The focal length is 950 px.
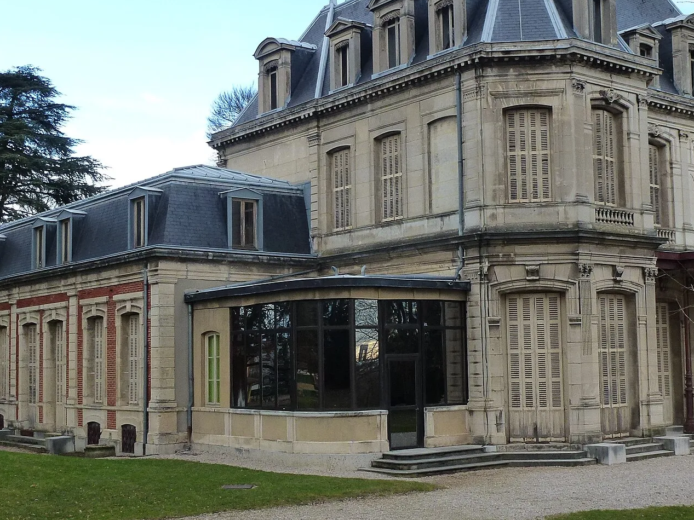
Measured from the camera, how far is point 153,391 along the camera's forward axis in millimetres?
23732

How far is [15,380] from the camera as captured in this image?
31.3 m

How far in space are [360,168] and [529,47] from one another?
18.6 ft

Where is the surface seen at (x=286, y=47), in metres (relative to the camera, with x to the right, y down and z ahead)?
(-1.77, -6.28, 28.31)

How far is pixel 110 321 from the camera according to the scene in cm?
2589

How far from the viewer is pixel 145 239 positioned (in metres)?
24.9

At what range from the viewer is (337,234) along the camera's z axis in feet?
84.2

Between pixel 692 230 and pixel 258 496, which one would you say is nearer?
pixel 258 496

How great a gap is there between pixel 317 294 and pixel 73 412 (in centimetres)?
1080

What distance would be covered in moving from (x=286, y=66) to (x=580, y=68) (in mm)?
9757

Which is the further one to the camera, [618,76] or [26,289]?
[26,289]

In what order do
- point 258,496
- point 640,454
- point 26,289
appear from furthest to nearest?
point 26,289 → point 640,454 → point 258,496

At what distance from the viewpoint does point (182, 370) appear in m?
24.1

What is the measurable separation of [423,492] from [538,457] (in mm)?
4719

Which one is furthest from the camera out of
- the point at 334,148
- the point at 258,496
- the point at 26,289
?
the point at 26,289

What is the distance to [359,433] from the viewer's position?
65.2 feet

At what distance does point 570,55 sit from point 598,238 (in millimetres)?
4187

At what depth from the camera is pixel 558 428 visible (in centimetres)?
2089

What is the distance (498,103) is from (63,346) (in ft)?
50.1

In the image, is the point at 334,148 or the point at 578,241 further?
the point at 334,148

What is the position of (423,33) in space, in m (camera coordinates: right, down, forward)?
(1.94, -5.75, 24.22)

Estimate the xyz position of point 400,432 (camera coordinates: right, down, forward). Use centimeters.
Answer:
(115, 372, 2043)

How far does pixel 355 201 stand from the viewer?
25.2 meters
